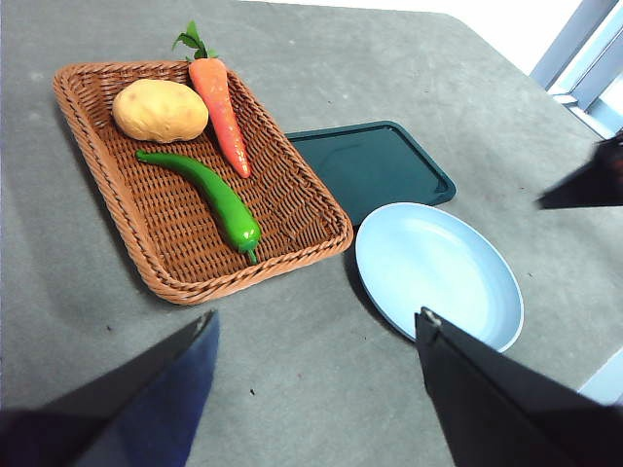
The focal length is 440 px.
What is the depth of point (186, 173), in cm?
44.3
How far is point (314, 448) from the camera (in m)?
0.34
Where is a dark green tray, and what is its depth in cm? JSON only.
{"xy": [370, 170], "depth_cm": 59.0}
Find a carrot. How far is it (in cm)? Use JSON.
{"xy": [224, 110], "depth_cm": 48.0}
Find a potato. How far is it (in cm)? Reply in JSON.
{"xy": [160, 110], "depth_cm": 44.3}
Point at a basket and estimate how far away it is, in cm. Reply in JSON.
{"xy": [145, 271], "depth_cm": 32.4}
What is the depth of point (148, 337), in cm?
35.5
